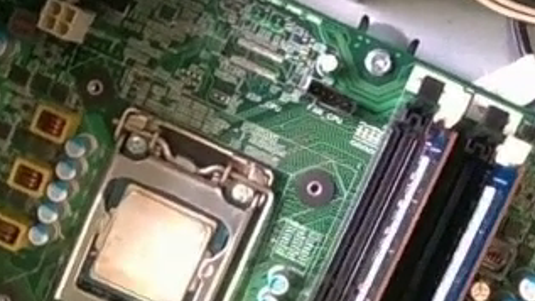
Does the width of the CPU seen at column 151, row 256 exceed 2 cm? Yes.
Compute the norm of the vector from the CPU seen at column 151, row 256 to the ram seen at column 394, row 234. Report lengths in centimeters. Roughly 7.7 cm.
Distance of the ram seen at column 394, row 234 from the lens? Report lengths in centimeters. Roughly 18.2 cm.
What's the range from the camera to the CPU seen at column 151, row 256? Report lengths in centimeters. Roughly 20.7 cm.
